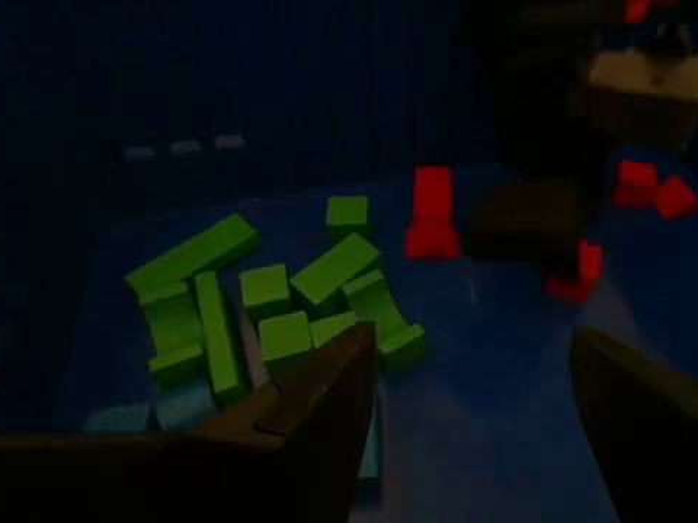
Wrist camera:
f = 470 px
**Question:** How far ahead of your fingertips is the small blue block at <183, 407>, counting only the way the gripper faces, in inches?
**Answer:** 4.8 inches along the approach axis.

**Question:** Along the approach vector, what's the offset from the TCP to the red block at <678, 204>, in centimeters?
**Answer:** 29.8 centimeters from the fingertips.

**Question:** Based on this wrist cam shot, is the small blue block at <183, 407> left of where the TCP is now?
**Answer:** Yep.

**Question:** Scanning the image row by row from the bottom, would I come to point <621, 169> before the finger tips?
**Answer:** Nope.

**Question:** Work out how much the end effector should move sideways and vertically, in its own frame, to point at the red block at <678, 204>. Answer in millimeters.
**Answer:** Move 210 millimeters right and 39 millimeters down.

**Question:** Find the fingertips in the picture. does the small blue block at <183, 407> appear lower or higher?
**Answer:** The small blue block at <183, 407> is lower in the picture.

